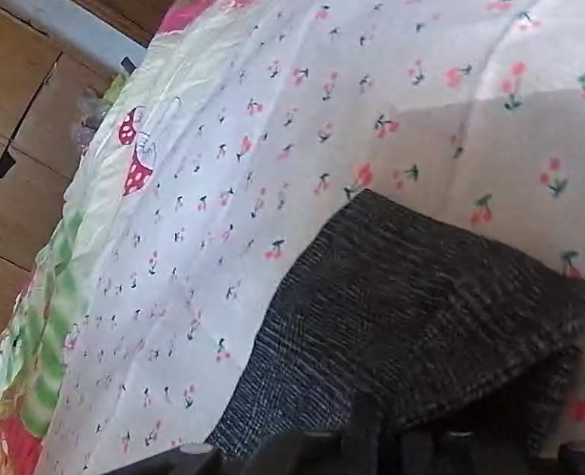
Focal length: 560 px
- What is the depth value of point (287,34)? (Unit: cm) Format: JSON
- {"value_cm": 38}
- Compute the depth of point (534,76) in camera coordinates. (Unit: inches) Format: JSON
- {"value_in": 7}
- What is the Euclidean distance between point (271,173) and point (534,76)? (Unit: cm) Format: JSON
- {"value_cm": 17}
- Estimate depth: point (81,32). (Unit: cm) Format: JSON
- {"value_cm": 244}
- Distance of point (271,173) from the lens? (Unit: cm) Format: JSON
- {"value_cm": 31}
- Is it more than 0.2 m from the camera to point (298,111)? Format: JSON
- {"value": true}
